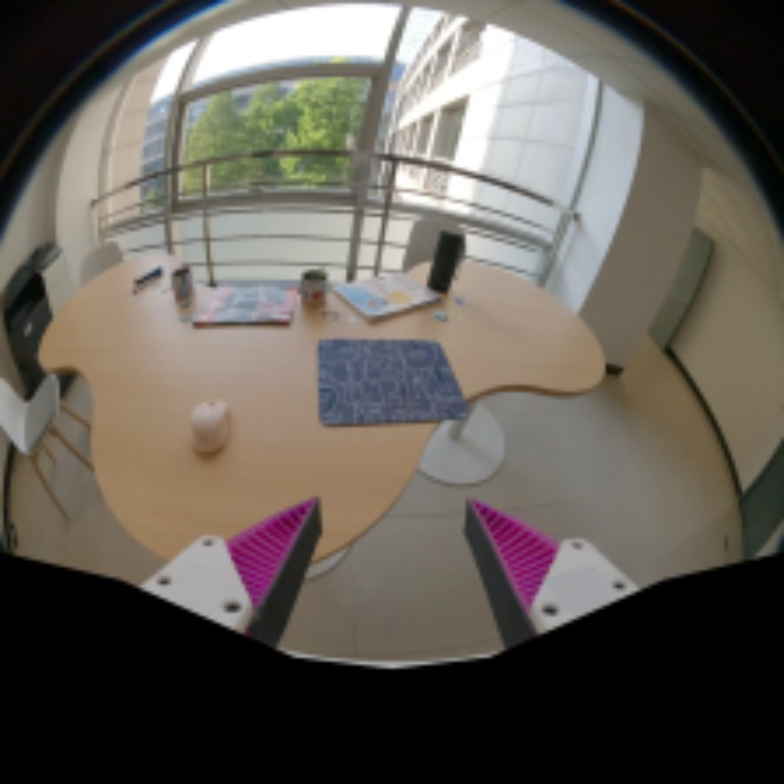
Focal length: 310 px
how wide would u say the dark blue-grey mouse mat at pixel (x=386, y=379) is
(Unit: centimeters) Maybe 29.6 cm.
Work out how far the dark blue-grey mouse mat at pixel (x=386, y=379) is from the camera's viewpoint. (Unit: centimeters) 64.7 cm from the camera.
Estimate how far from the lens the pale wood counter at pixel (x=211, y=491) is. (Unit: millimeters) Depth: 408 mm.
